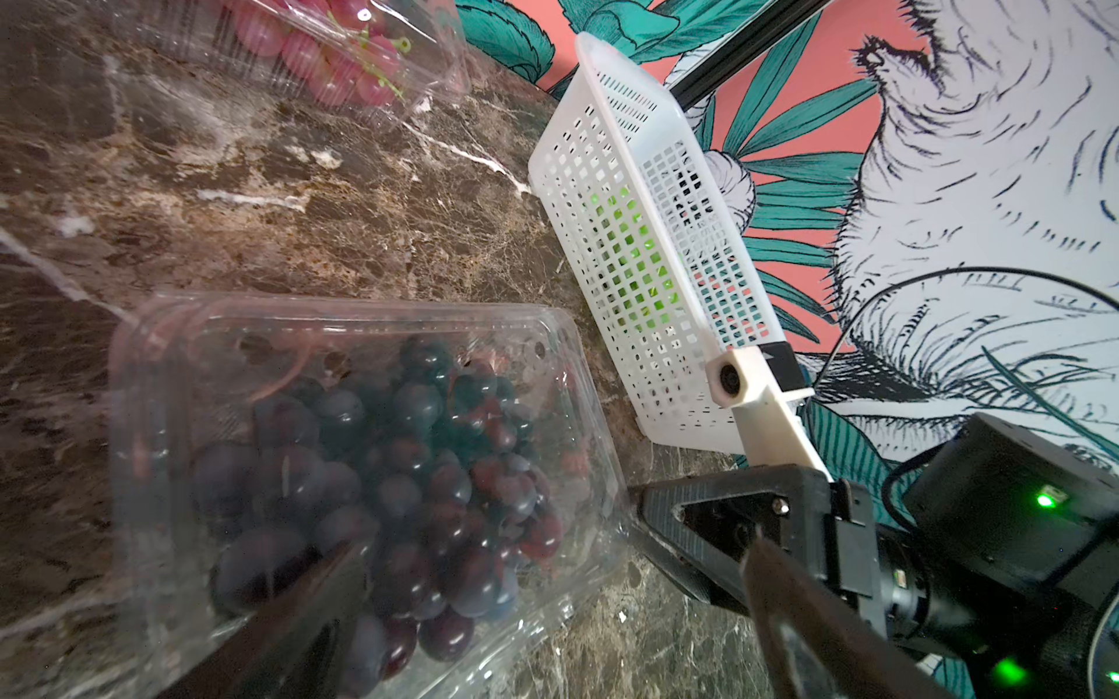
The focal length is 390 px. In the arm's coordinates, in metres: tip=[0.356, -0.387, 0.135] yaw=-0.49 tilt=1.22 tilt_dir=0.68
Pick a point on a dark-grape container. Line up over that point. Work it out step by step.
Dark-grape container: pixel (151, 424)
Going straight down, the gripper lands at: (346, 581)
Offset right in the picture ≈ -0.078 m
Offset up in the picture ≈ 0.041 m
Picture right, in the arm's axes = (cos(yaw), sin(yaw)) = (cos(-0.49), sin(-0.49)) = (0.882, -0.471)
Picture up, in the arm's axes = (-sin(yaw), cos(yaw)) = (0.471, 0.882)
Move = offset right × picture right + offset up × picture up = -0.078 × (0.882, -0.471) + 0.041 × (0.471, 0.882) = (-0.049, 0.073) m
Goal = tip + move = (0.356, -0.387) + (-0.049, 0.073) = (0.307, -0.314) m
Length of the move = √((-0.049)² + 0.073²) = 0.088 m
Lined up before the move (within 0.02 m)? 0.088 ≥ 0.02, so no
